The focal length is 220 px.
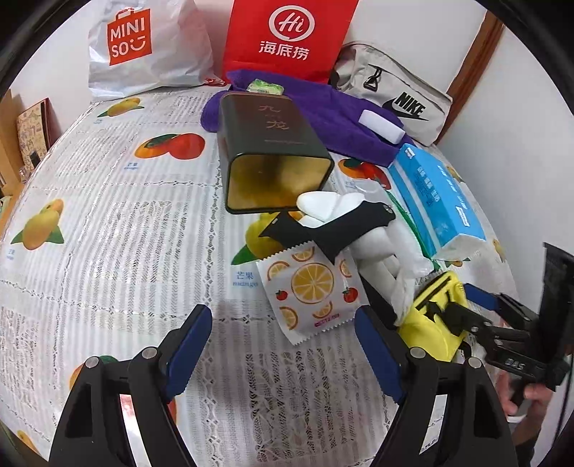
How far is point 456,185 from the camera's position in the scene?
8.87 inches

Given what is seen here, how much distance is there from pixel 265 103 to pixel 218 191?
0.315 ft

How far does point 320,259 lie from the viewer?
14.5cm

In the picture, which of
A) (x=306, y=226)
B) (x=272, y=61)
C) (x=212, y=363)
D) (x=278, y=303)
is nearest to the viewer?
(x=212, y=363)

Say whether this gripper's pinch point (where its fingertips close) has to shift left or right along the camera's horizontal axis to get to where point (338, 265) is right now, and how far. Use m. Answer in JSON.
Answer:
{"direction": "right", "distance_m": 0.037}

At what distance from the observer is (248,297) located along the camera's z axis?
5.73 inches

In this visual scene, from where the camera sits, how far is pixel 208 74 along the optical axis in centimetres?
31.4

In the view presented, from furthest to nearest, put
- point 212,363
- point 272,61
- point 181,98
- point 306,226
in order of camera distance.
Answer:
point 272,61 > point 181,98 > point 306,226 > point 212,363

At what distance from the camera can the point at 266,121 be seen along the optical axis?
15.6 cm

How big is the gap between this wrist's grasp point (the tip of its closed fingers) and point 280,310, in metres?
0.01

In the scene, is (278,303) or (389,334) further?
(278,303)

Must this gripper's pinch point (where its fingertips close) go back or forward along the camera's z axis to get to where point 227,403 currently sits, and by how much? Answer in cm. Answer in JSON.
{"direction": "back", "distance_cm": 2.4}

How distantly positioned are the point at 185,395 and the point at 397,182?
0.34 metres

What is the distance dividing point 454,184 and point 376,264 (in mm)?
203

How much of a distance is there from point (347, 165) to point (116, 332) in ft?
0.98

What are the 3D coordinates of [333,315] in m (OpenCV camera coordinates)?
(0.034, 0.045, 0.143)

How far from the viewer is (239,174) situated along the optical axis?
0.472 feet

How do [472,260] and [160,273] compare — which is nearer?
[160,273]

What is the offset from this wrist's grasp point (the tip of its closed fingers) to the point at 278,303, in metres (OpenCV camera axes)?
(-0.003, 0.000, 0.012)

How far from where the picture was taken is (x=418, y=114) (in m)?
0.39

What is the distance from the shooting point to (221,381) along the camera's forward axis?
4.45 inches

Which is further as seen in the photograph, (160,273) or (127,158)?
(127,158)

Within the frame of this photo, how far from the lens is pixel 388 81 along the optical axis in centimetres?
34.0

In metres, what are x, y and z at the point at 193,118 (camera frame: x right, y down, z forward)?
(-0.121, -0.176, 0.243)

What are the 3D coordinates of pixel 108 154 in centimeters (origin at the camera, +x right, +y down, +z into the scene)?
(-20.4, -11.1, 18.0)

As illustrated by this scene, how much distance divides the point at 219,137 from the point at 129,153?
0.11m

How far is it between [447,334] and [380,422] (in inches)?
3.79
